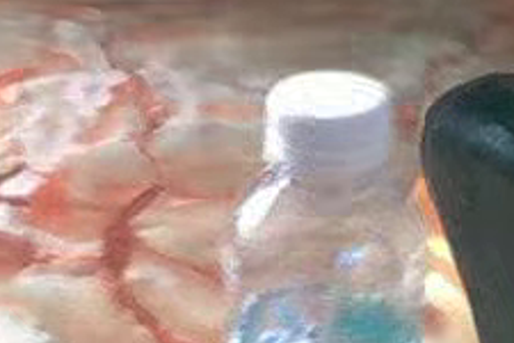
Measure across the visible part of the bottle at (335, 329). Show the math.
Real span ≈ 4.9 cm
Edges: (229, 329), (423, 329)
Apparent span = 423 − 229 = 194 px
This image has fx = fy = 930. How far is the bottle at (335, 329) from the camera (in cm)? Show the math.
Distance from the camera = focal length × real span ÷ apparent span = 930 × 4.9 ÷ 194 = 23.5 cm
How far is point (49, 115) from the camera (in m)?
0.57
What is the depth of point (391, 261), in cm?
22.8
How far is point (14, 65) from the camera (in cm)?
66.2
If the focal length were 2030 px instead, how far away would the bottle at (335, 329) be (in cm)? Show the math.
Distance from the camera = focal length × real span ÷ apparent span = 2030 × 4.9 ÷ 194 = 51.3 cm
